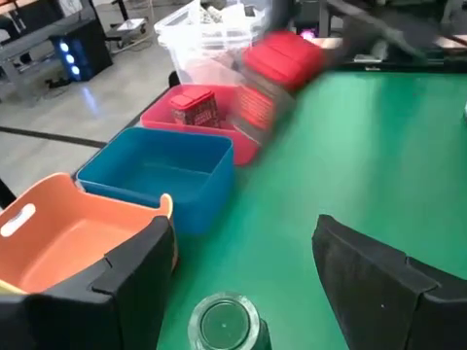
(1) right or left: where does the blue bin seen at column 153, row 163 have to go to get to the green-lidded jar? Format: JSON
Solution: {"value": "right"}
(2) Seen from the camera, does the pink bin seen at column 157, row 118 have to move closer or farther to get over to the green-lidded jar? Format: JSON
Solution: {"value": "closer"}
(3) Does the orange bin seen at column 53, row 233 have to shift right or left so it's in the horizontal middle of the photo? Format: JSON
Solution: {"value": "right"}
